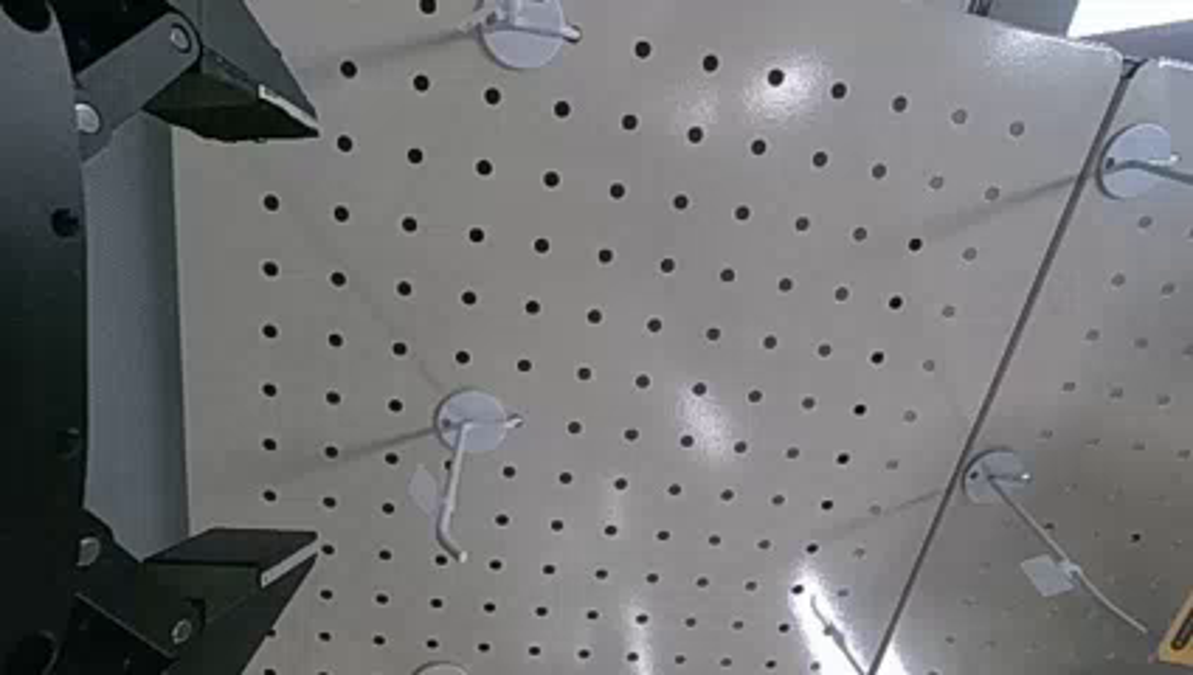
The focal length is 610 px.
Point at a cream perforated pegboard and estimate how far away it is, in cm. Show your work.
Pixel: (690, 234)
Edges: (184, 337), (1005, 337)
Span in the image = 1005 - 184 = 821 px
Real span ~ 39.5 cm
Distance from the camera = focal length * real span / span in the image = 610 * 39.5 / 821 = 29.3 cm
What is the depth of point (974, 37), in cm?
25.9
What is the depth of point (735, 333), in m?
0.294
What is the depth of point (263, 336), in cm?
27.6
